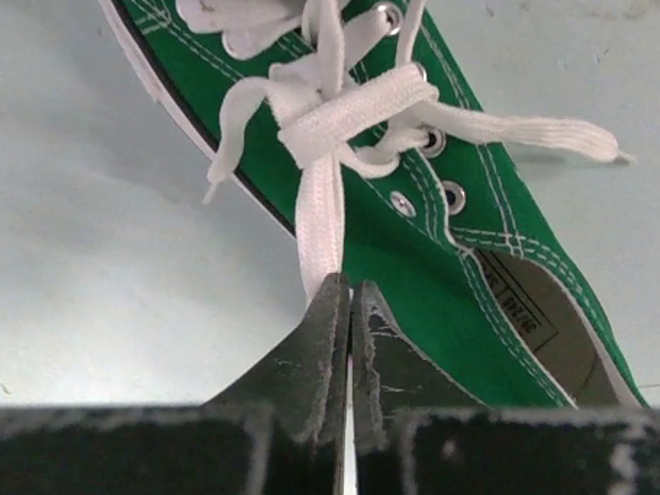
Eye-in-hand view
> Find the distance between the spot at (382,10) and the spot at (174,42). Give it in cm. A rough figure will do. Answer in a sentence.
The distance of the spot at (382,10) from the spot at (174,42) is about 7 centimeters.
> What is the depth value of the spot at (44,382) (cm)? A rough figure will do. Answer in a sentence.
From the lens, the spot at (44,382) is about 24 centimeters away.
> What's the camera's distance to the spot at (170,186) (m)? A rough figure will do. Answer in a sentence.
Measured from the camera, the spot at (170,186) is 0.23 meters away.
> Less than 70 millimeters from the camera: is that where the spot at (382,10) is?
No.
